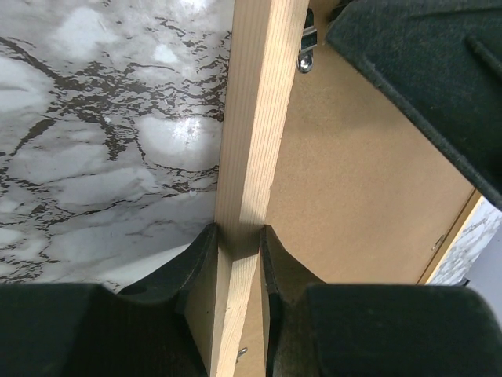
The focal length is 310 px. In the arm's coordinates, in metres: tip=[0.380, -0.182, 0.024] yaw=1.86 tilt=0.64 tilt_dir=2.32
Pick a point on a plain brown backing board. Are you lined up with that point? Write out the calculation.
Plain brown backing board: pixel (365, 196)
Where the gripper would land, going straight down: (239, 231)
Gap right in the picture ≈ 0.105 m
Gap up in the picture ≈ -0.023 m, ignoring height (the point only appears above the landing spot because of the viewpoint)
Picture right, in the arm's axes = (cos(yaw), sin(yaw)) = (cos(1.86), sin(1.86)) = (-0.285, 0.958)
Picture up, in the arm's axes = (-sin(yaw), cos(yaw)) = (-0.958, -0.285)
Move = gap right × picture right + gap up × picture up = 0.105 × (-0.285, 0.958) + (-0.023) × (-0.958, -0.285) = (-0.008, 0.107) m
Target = tip + move = (0.380, -0.182) + (-0.008, 0.107) = (0.372, -0.075) m
Length of the move = √((-0.008)² + 0.107²) = 0.107 m
Lined up (within 0.02 m)? 0.107 ≥ 0.02, so no
